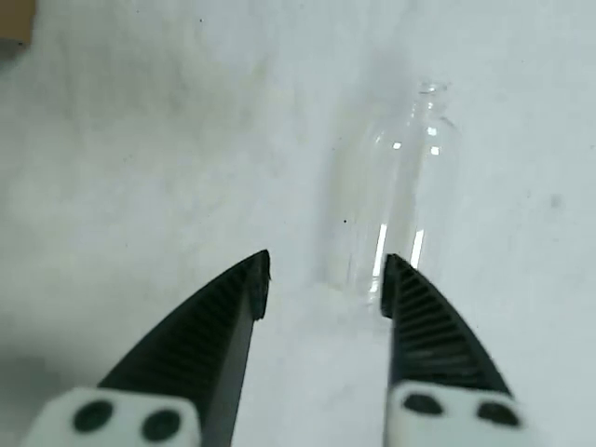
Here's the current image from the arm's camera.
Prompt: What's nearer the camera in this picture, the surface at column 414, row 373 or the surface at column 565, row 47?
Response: surface at column 414, row 373

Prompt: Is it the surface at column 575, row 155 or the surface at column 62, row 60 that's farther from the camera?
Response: surface at column 575, row 155

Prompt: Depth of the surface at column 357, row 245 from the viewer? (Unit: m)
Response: 0.215

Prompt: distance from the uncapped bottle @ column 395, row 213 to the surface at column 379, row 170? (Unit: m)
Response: 0.024

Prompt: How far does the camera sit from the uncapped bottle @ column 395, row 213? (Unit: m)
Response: 0.213

